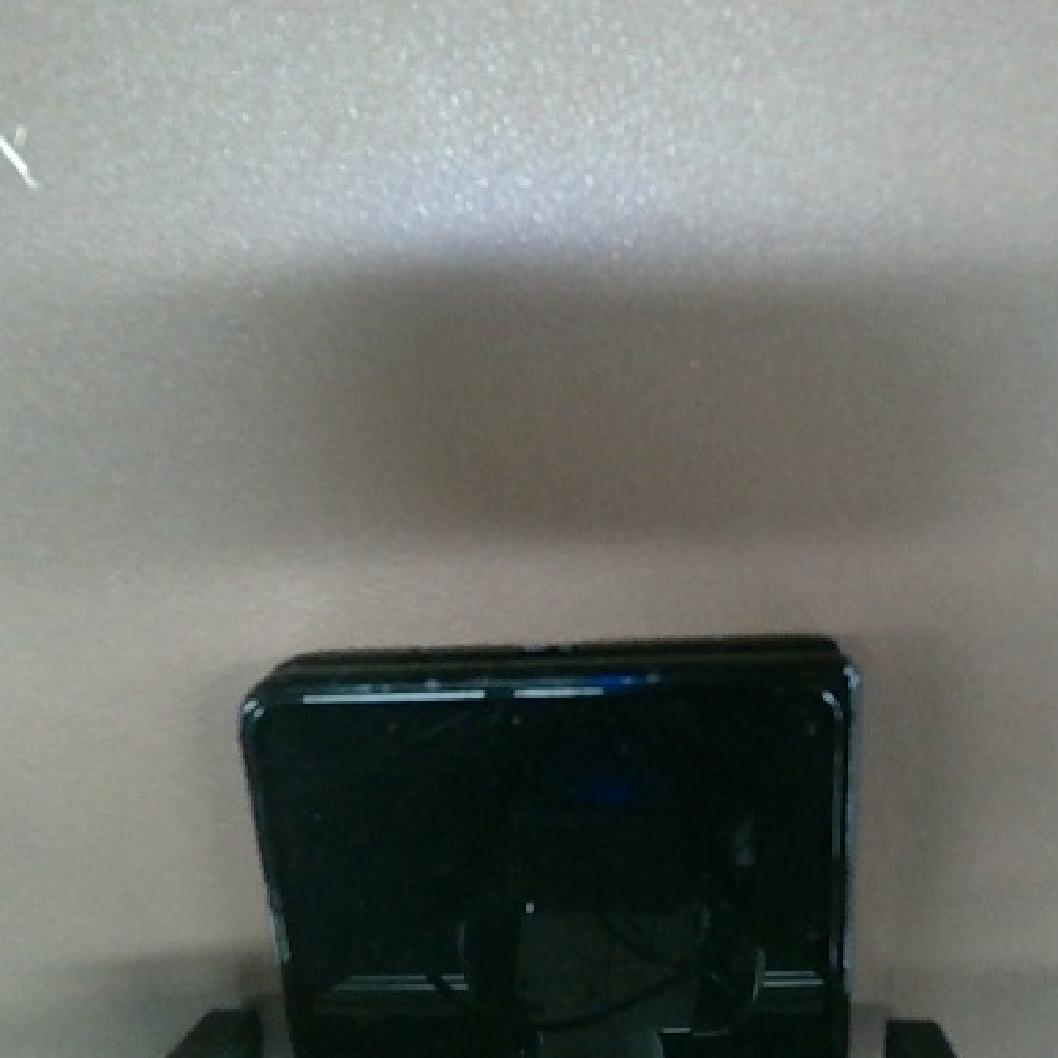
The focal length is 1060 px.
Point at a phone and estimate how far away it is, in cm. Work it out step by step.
Location: (557, 865)
Edge pixels: (282, 973), (846, 973)
Size in the image = 846 − 282 = 564 px
Real size ≈ 7.1 cm
Distance = focal length × real size / size in the image = 1060 × 7.1 / 564 = 13.3 cm
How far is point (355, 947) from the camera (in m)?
0.131
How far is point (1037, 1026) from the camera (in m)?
0.149
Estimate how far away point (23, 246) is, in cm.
11.2
